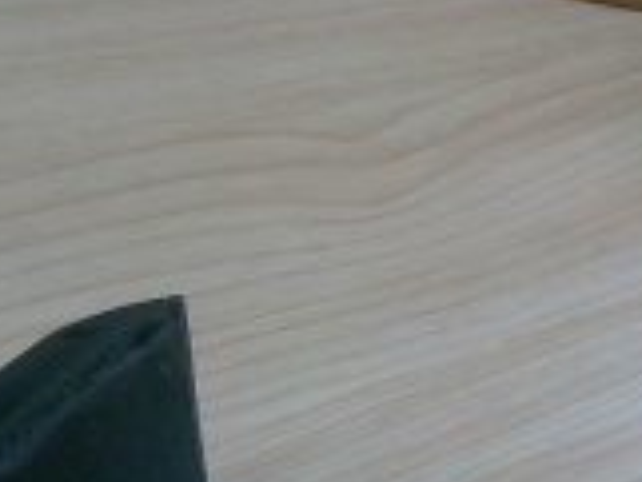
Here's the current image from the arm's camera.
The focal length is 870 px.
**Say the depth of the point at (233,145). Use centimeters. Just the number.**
21.8

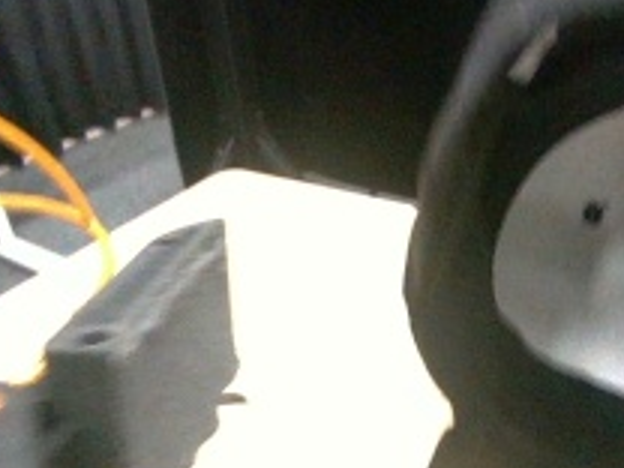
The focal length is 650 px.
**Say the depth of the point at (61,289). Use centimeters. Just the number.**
56.8

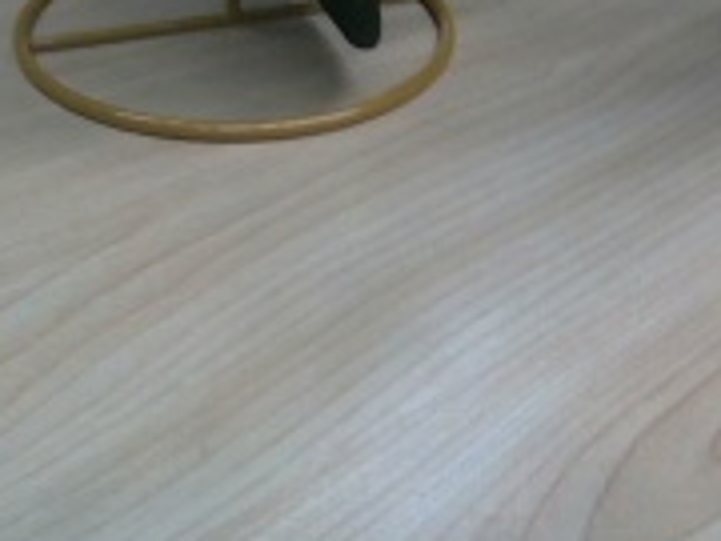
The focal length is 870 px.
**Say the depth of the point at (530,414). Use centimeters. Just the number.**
19.0

